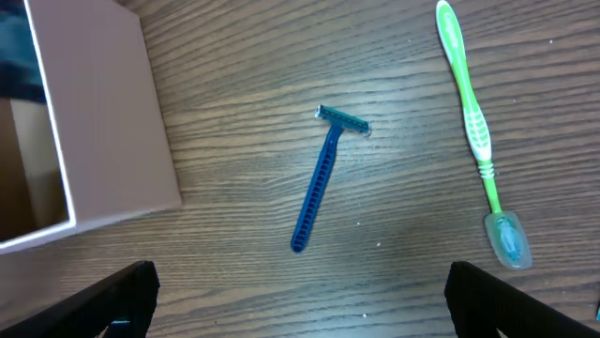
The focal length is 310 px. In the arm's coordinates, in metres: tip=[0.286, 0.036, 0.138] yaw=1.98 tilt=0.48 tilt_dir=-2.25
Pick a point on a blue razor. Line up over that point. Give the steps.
Blue razor: pixel (319, 183)
Where the gripper would land: (342, 211)
Offset right in the picture ≈ -0.018 m
Offset up in the picture ≈ 0.022 m
Picture right, in the arm's axes = (cos(yaw), sin(yaw)) = (cos(1.98), sin(1.98)) = (-0.398, 0.917)
Picture up, in the arm's axes = (-sin(yaw), cos(yaw)) = (-0.917, -0.398)
Move = offset right × picture right + offset up × picture up = -0.018 × (-0.398, 0.917) + 0.022 × (-0.917, -0.398) = (-0.013, -0.025) m
Goal = tip + move = (0.286, 0.036) + (-0.013, -0.025) = (0.273, 0.011) m
Distance to move = √((-0.013)² + (-0.025)²) = 0.028 m
Lined up before the move (within 0.02 m)? 0.028 ≥ 0.02, so no
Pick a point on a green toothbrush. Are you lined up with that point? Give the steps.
Green toothbrush: pixel (473, 123)
Where the gripper would land: (342, 211)
Offset right in the picture ≈ 0.090 m
Offset up in the picture ≈ 0.064 m
Picture right, in the arm's axes = (cos(yaw), sin(yaw)) = (cos(1.98), sin(1.98)) = (-0.398, 0.917)
Picture up, in the arm's axes = (-sin(yaw), cos(yaw)) = (-0.917, -0.398)
Move = offset right × picture right + offset up × picture up = 0.090 × (-0.398, 0.917) + 0.064 × (-0.917, -0.398) = (-0.095, 0.057) m
Goal = tip + move = (0.286, 0.036) + (-0.095, 0.057) = (0.191, 0.093) m
Distance to move = √((-0.095)² + 0.057²) = 0.111 m
Lined up (within 0.02 m)? 0.111 ≥ 0.02, so no
